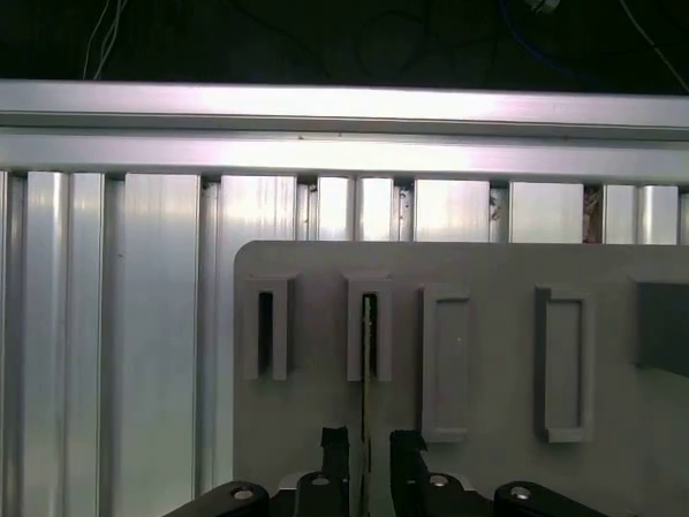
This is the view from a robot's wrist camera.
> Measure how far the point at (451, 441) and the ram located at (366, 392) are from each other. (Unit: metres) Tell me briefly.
0.038 m or so.
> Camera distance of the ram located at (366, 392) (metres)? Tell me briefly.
Around 0.164 m.
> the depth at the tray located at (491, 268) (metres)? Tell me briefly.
Approximately 0.181 m.
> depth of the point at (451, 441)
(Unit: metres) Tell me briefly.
Looks like 0.169 m.
